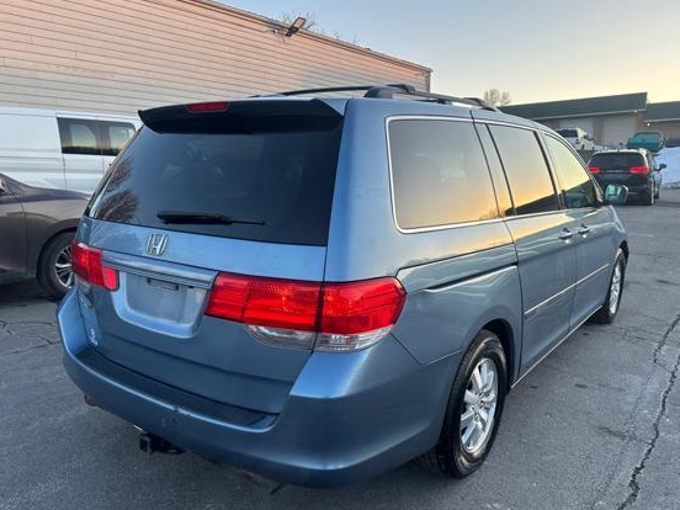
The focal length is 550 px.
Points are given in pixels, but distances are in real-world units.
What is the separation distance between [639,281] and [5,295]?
7813mm

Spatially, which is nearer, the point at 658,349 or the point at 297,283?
the point at 297,283

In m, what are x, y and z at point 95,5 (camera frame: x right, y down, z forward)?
(-5.03, -5.13, 11.38)

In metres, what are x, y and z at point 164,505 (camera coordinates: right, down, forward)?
(-0.83, 1.18, 2.56)

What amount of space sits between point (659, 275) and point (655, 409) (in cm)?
483

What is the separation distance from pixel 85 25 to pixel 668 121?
176ft

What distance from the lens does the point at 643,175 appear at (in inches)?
650

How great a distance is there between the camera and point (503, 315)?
281cm

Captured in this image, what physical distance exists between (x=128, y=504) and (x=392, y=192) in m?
1.90

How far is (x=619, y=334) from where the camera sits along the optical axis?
5.11 metres

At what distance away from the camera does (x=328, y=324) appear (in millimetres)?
1930

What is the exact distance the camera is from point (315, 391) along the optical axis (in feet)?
6.24

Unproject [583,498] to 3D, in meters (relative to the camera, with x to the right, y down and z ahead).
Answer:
(1.18, 1.18, 2.66)

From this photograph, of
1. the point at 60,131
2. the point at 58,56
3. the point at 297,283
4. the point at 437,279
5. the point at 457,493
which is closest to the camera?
the point at 297,283

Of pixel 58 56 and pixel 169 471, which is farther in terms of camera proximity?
pixel 58 56

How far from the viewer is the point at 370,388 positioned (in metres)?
1.99

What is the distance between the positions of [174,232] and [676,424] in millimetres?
3189

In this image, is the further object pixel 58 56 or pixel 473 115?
pixel 58 56

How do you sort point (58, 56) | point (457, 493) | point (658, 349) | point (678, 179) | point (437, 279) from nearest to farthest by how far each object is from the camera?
point (437, 279), point (457, 493), point (658, 349), point (58, 56), point (678, 179)

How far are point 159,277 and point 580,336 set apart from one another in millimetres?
4071

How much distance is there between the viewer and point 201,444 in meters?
2.10

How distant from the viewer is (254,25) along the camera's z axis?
47.9 feet

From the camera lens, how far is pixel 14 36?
33.6 ft
